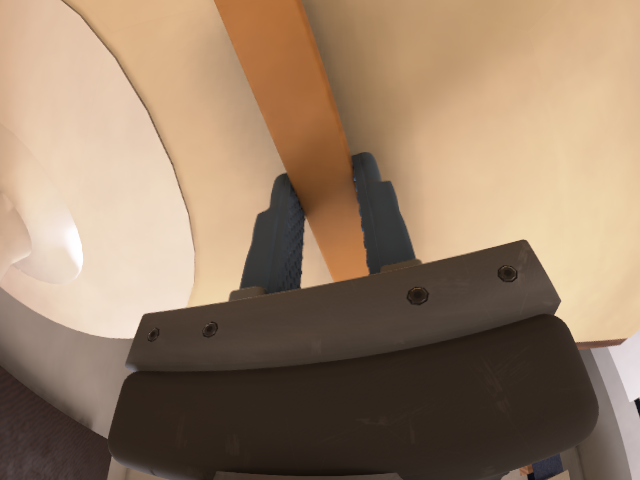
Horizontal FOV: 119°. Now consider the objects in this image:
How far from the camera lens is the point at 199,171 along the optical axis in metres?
0.18

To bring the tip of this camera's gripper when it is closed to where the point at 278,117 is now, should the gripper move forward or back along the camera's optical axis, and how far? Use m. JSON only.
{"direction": "back", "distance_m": 0.038}

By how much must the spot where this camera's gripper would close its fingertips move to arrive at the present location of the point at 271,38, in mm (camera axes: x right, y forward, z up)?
(-21, -59, 41)

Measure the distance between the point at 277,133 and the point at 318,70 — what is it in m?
0.03

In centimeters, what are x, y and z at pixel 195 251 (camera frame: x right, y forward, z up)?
(-9.6, 22.5, -0.9)

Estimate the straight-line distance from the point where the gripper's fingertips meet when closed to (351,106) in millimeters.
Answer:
42

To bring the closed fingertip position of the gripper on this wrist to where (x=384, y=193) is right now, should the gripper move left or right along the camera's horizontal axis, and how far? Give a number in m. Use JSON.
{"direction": "right", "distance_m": 0.020}

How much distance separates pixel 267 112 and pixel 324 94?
0.02 metres

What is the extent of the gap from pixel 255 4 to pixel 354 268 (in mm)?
139

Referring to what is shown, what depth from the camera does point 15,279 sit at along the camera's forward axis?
263mm

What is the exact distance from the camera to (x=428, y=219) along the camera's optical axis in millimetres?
203

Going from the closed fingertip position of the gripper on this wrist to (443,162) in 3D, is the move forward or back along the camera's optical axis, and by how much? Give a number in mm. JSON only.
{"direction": "forward", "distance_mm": 21}

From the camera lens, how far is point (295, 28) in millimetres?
90

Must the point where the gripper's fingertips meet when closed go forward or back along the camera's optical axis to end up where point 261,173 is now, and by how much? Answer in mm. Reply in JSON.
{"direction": "forward", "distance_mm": 28}

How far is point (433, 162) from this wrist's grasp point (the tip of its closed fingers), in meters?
0.07

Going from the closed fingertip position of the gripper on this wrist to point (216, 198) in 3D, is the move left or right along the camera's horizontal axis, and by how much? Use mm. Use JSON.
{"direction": "left", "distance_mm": 71}

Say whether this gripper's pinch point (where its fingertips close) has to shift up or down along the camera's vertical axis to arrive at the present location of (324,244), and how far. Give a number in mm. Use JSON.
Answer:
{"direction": "down", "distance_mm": 33}

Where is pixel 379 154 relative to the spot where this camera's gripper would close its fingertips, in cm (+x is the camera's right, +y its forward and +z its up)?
(3.1, 1.9, 1.9)

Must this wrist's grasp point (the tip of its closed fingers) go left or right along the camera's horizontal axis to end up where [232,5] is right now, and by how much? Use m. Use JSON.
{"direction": "left", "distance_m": 0.034}

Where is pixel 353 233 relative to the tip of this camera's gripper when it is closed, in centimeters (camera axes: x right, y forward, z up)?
(1.3, 0.3, -2.7)
